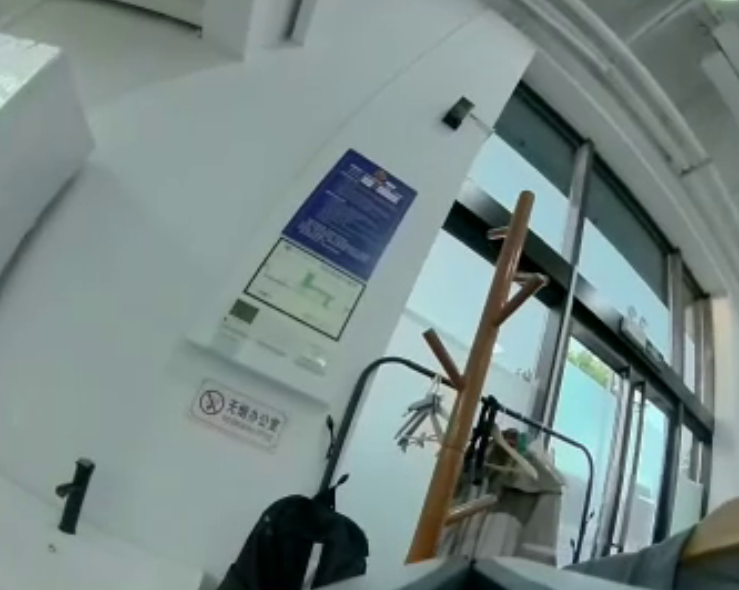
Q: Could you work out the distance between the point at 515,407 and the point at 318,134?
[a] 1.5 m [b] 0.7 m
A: [a]
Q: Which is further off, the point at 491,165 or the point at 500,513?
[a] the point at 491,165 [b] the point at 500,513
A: [a]
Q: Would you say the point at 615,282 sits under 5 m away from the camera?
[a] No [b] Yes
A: [b]
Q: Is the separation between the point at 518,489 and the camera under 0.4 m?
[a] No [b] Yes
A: [a]
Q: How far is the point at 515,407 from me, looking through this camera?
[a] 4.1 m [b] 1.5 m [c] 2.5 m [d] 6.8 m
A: [b]
